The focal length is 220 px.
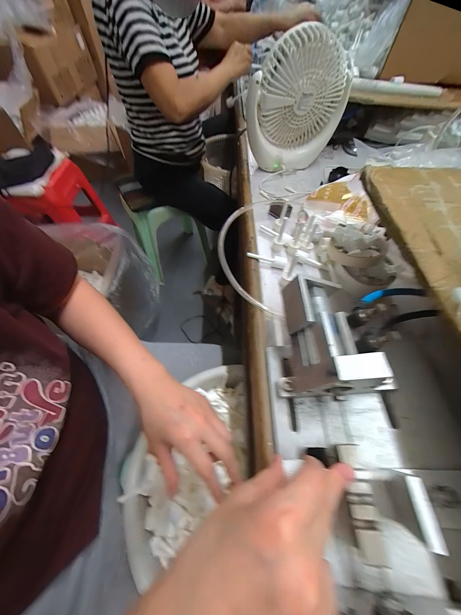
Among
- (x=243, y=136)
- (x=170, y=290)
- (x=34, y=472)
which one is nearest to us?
(x=34, y=472)

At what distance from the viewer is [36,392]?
8.37 inches

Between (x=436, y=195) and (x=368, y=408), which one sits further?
(x=436, y=195)

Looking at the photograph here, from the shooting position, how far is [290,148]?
0.502 meters

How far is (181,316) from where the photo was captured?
1152mm

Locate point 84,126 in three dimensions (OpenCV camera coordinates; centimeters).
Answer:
(-95.5, -118.0, 144.6)

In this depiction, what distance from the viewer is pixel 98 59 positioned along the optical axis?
1.842 meters

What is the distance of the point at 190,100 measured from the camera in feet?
1.761

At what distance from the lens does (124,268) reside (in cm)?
71.3

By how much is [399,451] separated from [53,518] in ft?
1.347

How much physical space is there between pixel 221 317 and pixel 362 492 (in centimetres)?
94.5

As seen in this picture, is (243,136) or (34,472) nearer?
(34,472)

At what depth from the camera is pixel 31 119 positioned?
145.7 cm

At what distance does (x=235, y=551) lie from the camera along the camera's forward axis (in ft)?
0.366

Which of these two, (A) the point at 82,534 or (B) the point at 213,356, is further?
(B) the point at 213,356

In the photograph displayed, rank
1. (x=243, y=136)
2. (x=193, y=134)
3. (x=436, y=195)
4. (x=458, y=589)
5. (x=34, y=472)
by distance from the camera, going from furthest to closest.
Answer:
(x=193, y=134) → (x=243, y=136) → (x=436, y=195) → (x=34, y=472) → (x=458, y=589)

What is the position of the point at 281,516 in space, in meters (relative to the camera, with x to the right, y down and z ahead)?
(0.026, 0.106, 0.112)

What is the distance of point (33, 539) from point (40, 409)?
7.57 inches

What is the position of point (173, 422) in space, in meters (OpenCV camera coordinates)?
(-0.061, 0.123, 0.237)

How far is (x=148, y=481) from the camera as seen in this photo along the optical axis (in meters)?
0.341

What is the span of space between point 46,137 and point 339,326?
2.175 meters

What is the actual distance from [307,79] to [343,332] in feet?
1.585

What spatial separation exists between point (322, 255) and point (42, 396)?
1.372ft
